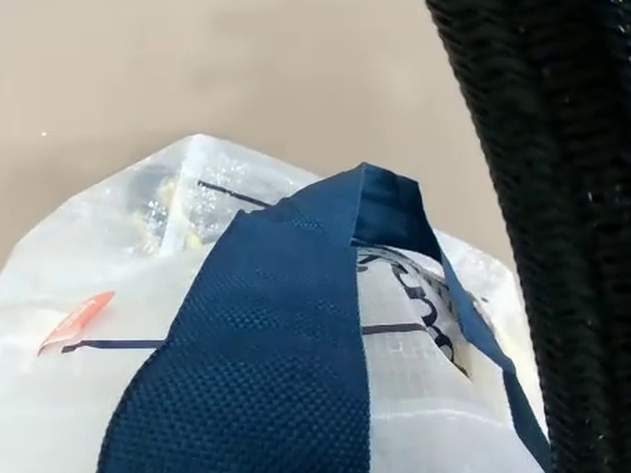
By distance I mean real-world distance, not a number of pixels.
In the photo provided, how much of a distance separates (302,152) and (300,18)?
0.09 meters

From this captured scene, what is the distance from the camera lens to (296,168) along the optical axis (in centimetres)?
31.7

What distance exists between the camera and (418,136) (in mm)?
324

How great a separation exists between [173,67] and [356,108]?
0.12 metres

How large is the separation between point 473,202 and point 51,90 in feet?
0.96

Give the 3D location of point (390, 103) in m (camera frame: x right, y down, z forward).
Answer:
(0.050, -0.087, 0.320)

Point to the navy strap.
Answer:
(266, 399)

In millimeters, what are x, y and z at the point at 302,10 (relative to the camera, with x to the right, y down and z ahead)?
(-6, -146, 304)

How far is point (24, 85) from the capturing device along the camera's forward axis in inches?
11.44

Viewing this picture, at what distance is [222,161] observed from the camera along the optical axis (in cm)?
30.6

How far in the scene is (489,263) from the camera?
330mm

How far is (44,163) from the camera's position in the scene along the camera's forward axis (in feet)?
0.99

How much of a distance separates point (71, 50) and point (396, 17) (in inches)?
8.42

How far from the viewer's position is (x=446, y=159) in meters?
0.33

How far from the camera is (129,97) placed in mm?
301
